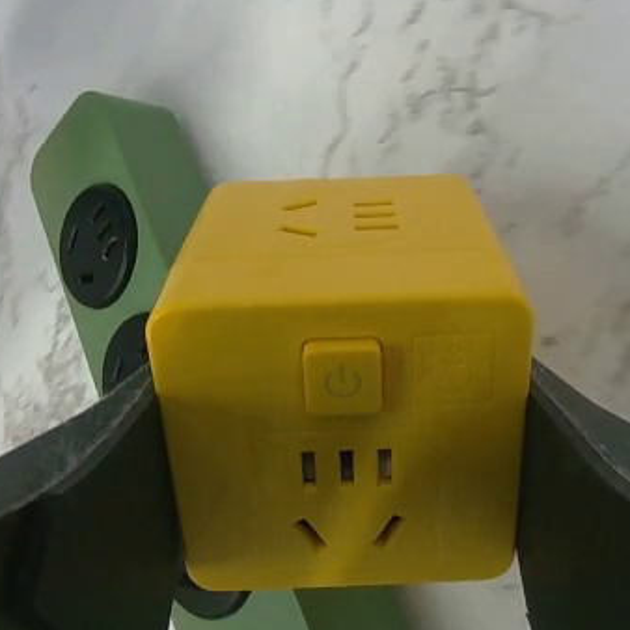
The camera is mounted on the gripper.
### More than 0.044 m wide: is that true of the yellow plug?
yes

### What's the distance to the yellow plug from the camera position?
Its depth is about 0.110 m.

